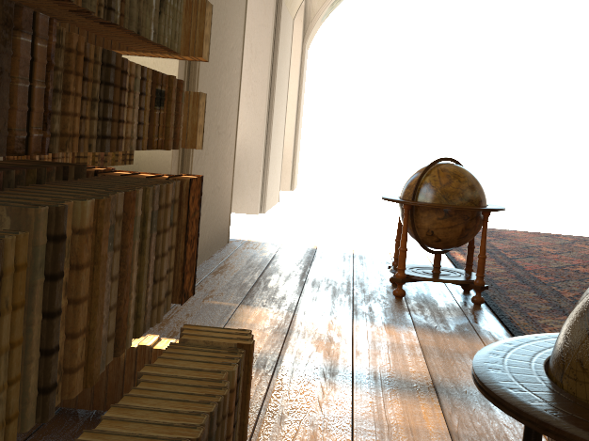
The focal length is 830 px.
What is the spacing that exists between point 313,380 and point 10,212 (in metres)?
3.43

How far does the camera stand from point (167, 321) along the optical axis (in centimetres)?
657

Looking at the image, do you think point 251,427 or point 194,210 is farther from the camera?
point 251,427

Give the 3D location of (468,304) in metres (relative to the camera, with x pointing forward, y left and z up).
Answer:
(8.32, -1.73, -0.84)

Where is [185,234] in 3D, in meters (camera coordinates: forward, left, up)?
(3.79, 0.49, -0.06)

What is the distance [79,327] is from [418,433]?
8.30 feet

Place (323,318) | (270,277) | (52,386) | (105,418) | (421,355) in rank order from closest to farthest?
(52,386)
(105,418)
(421,355)
(323,318)
(270,277)

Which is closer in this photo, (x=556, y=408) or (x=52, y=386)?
(x=556, y=408)

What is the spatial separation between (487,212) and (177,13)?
5.28m

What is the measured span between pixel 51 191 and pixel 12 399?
0.87m

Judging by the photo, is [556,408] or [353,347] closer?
[556,408]

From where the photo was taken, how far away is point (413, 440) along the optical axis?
435 cm

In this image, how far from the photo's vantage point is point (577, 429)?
1.63m

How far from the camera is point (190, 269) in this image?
3949 millimetres

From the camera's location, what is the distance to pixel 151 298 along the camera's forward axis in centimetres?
337

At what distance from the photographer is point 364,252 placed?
11692 mm

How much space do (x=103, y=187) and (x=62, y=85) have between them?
2.97 ft

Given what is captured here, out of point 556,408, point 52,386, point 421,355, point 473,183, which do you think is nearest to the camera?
point 556,408

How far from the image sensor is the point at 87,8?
2.44 meters

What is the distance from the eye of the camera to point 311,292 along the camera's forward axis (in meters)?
8.26

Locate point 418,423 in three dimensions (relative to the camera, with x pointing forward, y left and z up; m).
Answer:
(4.62, -0.68, -1.12)

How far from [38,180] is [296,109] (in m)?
20.8

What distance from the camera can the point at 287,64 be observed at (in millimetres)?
18396
